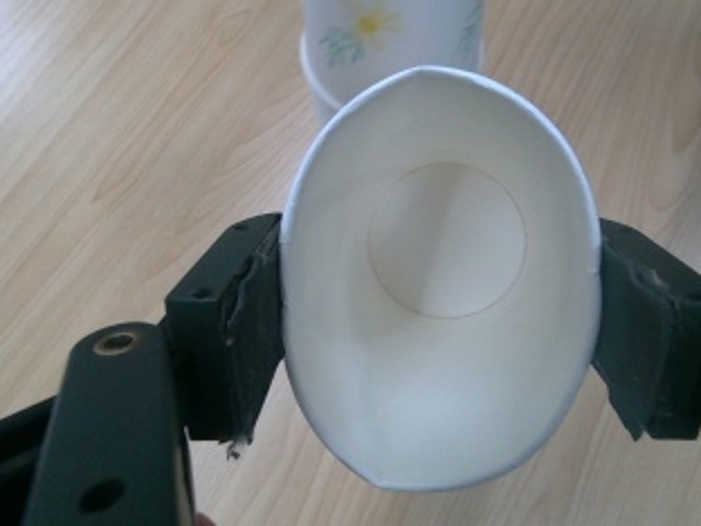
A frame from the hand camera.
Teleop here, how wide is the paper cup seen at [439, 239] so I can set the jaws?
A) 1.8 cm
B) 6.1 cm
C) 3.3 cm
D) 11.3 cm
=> B) 6.1 cm
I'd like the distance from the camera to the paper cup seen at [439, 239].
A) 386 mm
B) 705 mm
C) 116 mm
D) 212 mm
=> C) 116 mm
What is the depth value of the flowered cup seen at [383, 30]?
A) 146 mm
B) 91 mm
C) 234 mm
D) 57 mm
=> A) 146 mm
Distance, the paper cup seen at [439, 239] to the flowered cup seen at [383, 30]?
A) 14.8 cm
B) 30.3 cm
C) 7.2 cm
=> C) 7.2 cm
